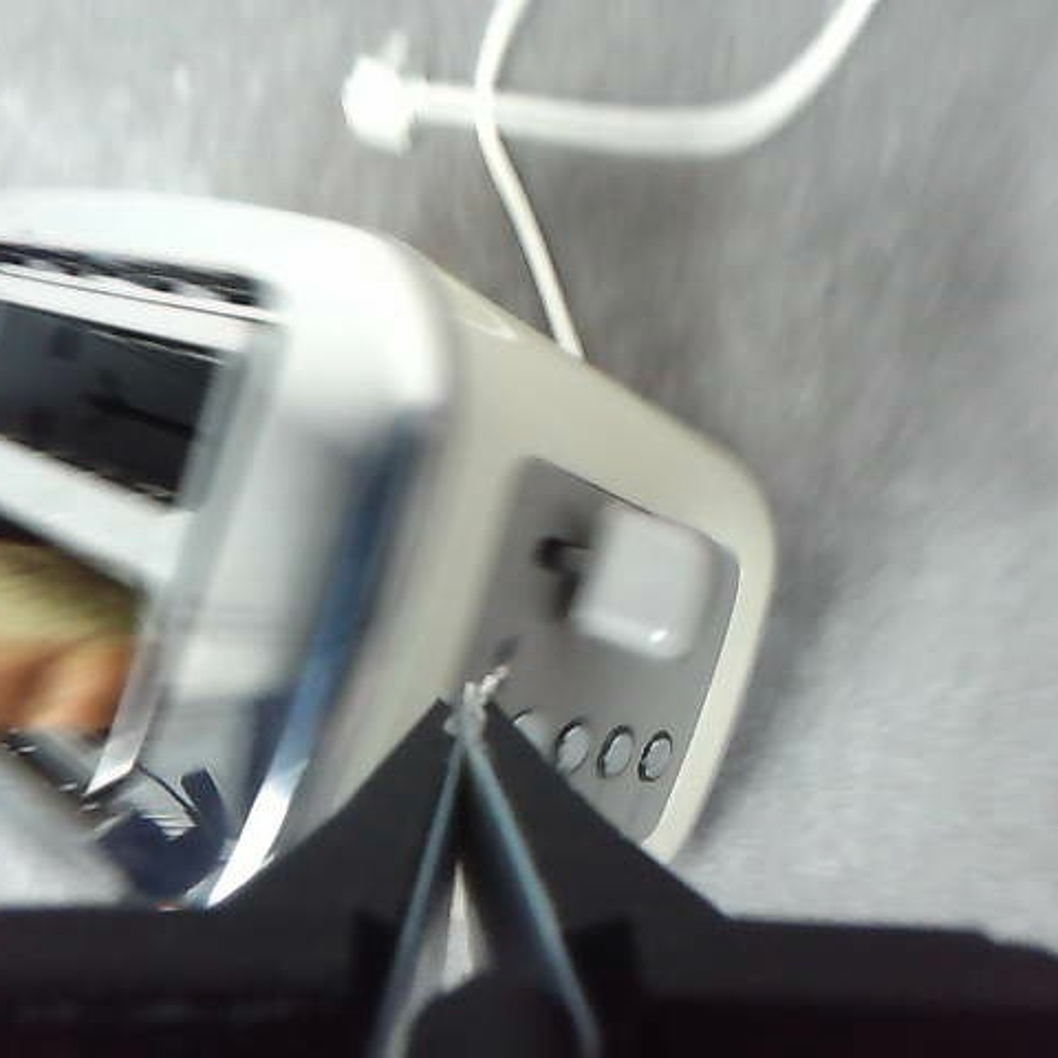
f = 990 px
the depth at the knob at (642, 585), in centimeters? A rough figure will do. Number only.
19
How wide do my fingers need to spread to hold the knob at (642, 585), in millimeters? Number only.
25
